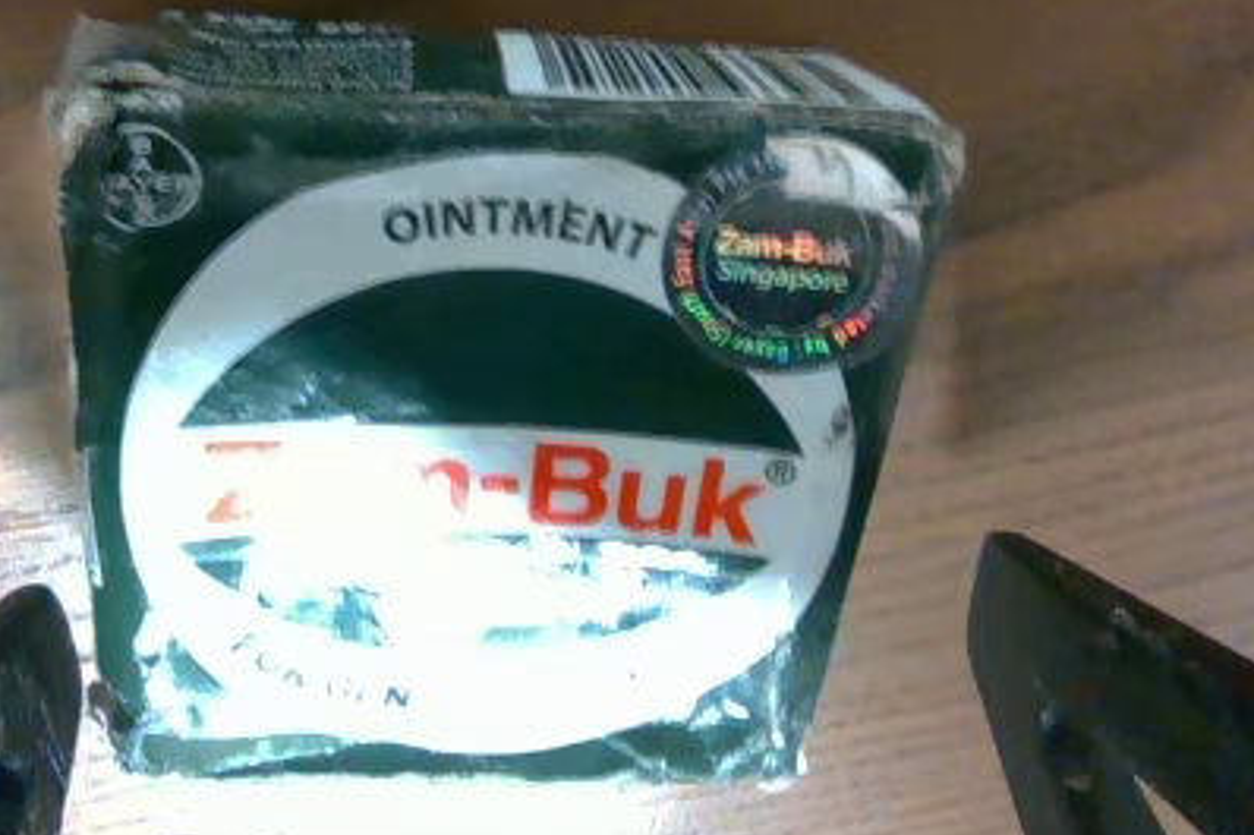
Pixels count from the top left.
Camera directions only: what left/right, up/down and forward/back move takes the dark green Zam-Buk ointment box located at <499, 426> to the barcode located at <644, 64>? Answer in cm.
right 1.1 / up 2.8 / forward 0.2

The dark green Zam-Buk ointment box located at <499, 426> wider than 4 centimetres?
Yes.

